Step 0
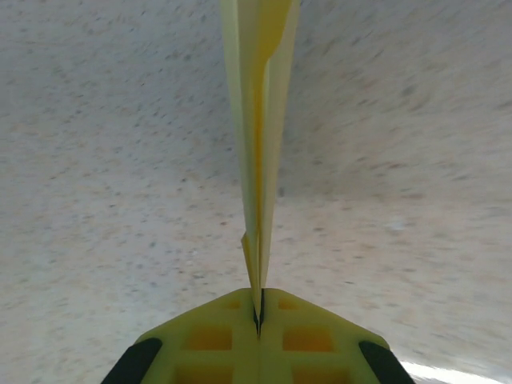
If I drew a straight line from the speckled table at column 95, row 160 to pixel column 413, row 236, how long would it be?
8.3 inches
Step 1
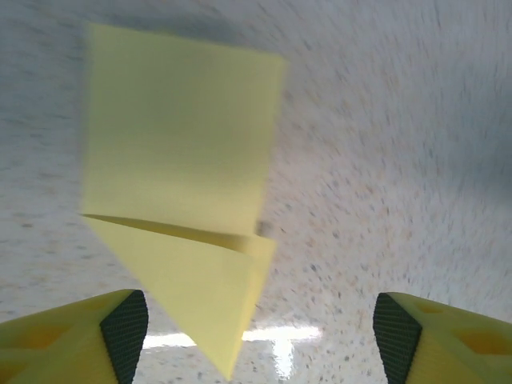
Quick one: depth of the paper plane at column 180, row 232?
7.1 inches
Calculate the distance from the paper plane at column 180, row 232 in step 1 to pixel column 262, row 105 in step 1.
3.6 inches
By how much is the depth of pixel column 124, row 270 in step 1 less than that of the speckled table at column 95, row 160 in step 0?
2.0 inches
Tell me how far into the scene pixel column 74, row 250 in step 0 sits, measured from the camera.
9.1 inches
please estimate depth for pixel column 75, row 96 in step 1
6.3 inches
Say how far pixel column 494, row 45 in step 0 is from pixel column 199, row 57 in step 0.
6.2 inches
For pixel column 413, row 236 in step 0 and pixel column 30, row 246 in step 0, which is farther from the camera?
pixel column 30, row 246 in step 0
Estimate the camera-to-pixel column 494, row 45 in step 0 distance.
5.8 inches
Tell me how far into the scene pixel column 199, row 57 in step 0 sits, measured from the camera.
7.7 inches
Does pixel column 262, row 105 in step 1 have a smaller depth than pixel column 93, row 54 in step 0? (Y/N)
Y
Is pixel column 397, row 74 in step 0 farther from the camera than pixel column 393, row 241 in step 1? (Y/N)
N
